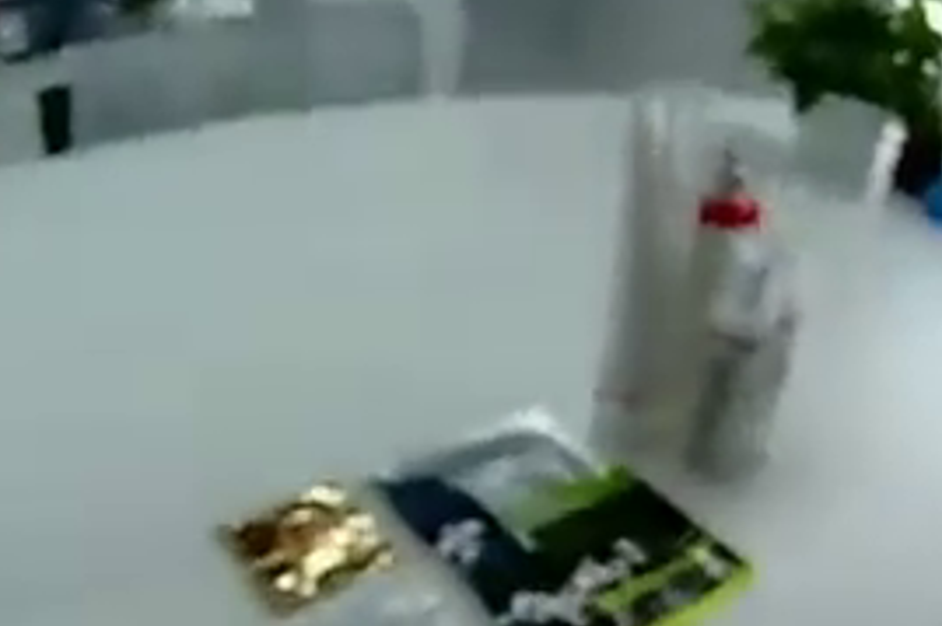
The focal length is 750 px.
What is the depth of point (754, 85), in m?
2.32
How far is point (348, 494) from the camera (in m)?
0.35
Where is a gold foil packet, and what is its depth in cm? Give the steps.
Position in the image: (316, 540)
Edges: (248, 574), (371, 513)
Size in pixels = √((371 − 248)² + (574 − 513)²) = 137 px
Physical size ≈ 6.3 cm
Distance from the camera = focal length × physical size / size in pixels = 750 × 6.3 / 137 = 34.5 cm
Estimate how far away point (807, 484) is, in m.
0.36
